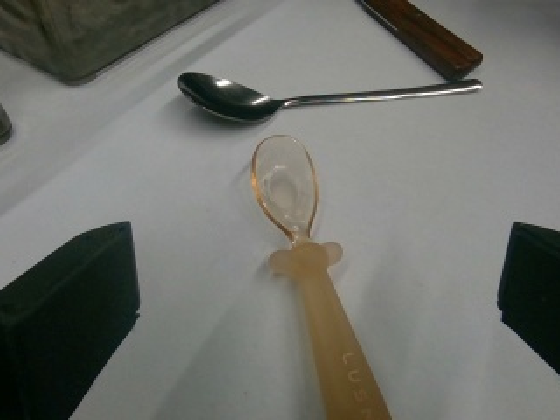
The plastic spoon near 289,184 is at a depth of 17 cm.
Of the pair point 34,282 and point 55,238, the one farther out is point 55,238.
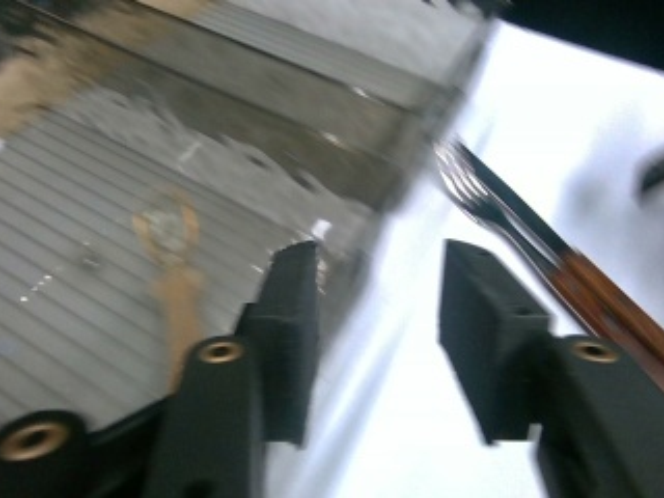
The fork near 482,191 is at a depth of 29 cm.
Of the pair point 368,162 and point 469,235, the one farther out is point 469,235.
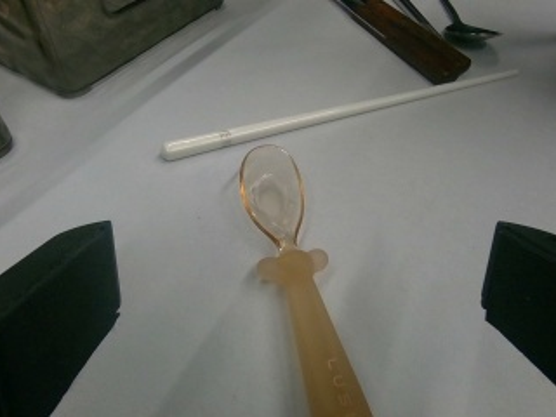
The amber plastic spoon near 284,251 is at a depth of 15 cm.
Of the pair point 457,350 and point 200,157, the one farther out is point 200,157.
